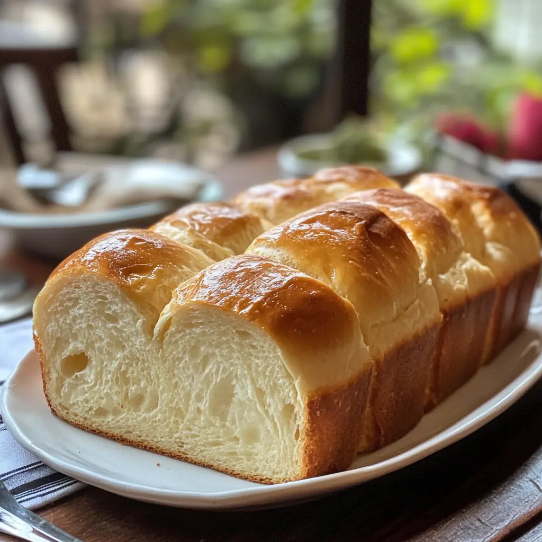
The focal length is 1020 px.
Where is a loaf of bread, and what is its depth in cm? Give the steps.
Location: (288, 318)
Edge pixels: (45, 375), (538, 265)
Size in the image = √((538 - 45)² + (375 - 265)²) = 505 px
Physical size ≈ 23.1 cm
Depth = focal length · physical size / size in the image = 1020 · 23.1 / 505 = 46.7 cm
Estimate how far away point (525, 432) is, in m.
0.477
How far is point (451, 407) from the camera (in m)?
0.497
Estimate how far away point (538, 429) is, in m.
0.479
